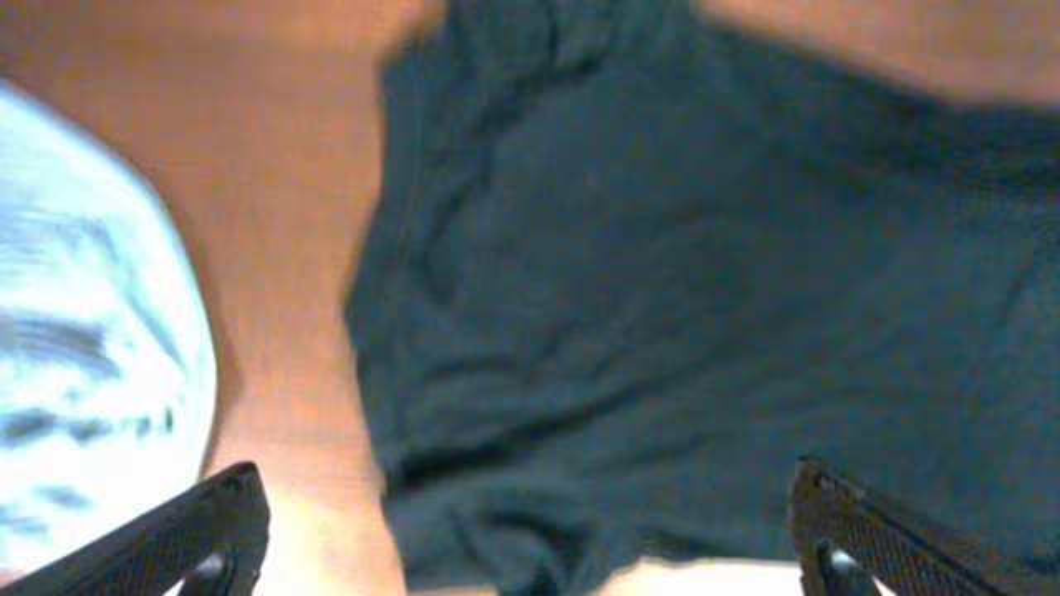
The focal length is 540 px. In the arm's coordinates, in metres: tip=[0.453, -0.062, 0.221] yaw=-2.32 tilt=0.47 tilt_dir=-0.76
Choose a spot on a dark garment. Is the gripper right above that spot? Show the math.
Dark garment: at (708, 278)
Going straight down, the gripper lands at: (526, 359)
Error right in the image ~ 0.109 m
Error up in the image ~ 0.050 m
Image right, in the arm's axes = (cos(yaw), sin(yaw)) = (cos(-2.32), sin(-2.32)) = (-0.681, -0.732)
Image up, in the arm's axes = (-sin(yaw), cos(yaw)) = (0.732, -0.681)
Move = error right * image right + error up * image up = 0.109 * (-0.681, -0.732) + 0.050 * (0.732, -0.681) = (-0.038, -0.114) m
New position = tip + move = (0.453, -0.062) + (-0.038, -0.114) = (0.415, -0.176) m
Distance to move = sqrt((-0.038)**2 + (-0.114)**2) = 0.120 m
Lined up (within 0.02 m)? 0.120 >= 0.02, so no
